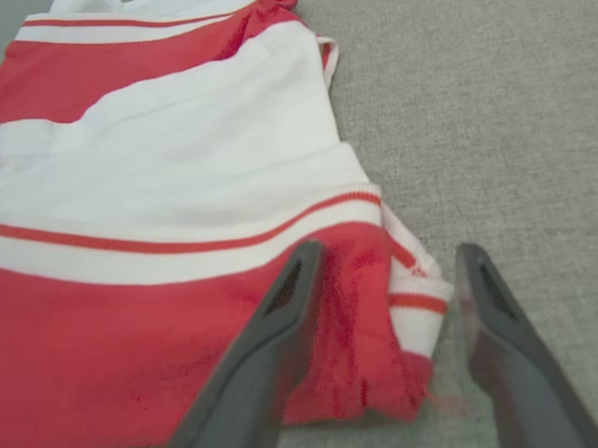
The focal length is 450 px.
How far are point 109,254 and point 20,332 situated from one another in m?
0.032

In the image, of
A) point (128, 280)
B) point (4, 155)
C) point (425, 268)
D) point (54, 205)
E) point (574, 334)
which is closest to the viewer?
point (574, 334)

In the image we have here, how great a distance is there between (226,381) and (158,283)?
0.237ft

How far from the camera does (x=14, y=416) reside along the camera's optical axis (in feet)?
0.438

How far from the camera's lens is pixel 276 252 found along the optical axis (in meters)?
0.133

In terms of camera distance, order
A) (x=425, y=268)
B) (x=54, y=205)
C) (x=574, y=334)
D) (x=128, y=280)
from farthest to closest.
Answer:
(x=54, y=205)
(x=128, y=280)
(x=425, y=268)
(x=574, y=334)

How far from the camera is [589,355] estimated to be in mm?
94

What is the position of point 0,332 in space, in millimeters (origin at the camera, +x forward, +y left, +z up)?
(149, 86, -32)

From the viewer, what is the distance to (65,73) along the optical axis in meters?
0.244

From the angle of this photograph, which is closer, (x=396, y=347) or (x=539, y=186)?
(x=396, y=347)

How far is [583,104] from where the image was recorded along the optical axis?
142mm

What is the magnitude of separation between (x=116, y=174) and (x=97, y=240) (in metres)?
0.030

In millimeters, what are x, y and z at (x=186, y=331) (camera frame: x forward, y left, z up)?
(128, 29, -29)

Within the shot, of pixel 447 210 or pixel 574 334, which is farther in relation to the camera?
pixel 447 210

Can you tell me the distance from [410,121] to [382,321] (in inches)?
3.28

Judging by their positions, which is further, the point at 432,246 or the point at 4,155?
the point at 4,155

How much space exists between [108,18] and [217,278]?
20.2 centimetres

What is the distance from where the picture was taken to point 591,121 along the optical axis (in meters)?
0.136

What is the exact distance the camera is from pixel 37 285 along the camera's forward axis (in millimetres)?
155

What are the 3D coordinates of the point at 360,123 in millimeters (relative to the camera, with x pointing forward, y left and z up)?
(167, -23, 37)

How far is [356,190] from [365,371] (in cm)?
5.3

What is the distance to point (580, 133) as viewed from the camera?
13.4 centimetres

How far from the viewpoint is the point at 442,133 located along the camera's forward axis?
0.151 metres
